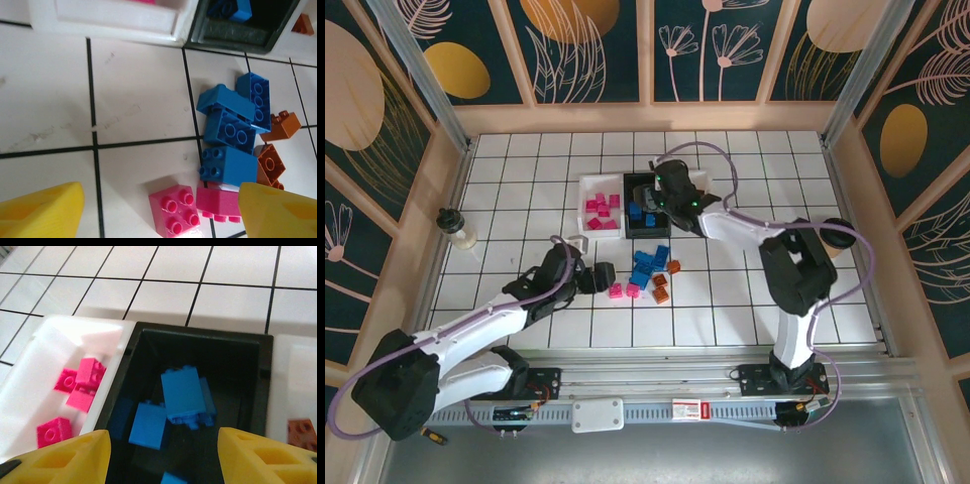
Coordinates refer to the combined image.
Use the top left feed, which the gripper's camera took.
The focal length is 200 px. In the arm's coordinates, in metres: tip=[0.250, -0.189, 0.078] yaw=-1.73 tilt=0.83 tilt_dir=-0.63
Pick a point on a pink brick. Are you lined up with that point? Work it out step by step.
Pink brick: at (174, 212)
Going straight down, the gripper lands at: (119, 183)
Gap right in the image ≈ 0.039 m
Gap up in the image ≈ -0.021 m
Image right, in the arm's axes = (cos(yaw), sin(yaw)) = (cos(-1.73), sin(-1.73)) = (-0.159, -0.987)
Image up, in the arm's axes = (-sin(yaw), cos(yaw)) = (0.987, -0.159)
Move = gap right × image right + gap up × image up = 0.039 × (-0.159, -0.987) + (-0.021) × (0.987, -0.159) = (-0.027, -0.035) m
Target = tip + move = (0.250, -0.189) + (-0.027, -0.035) = (0.223, -0.224) m
Distance to move = √((-0.027)² + (-0.035)²) = 0.044 m
Lined up (within 0.02 m)? 0.044 ≥ 0.02, so no
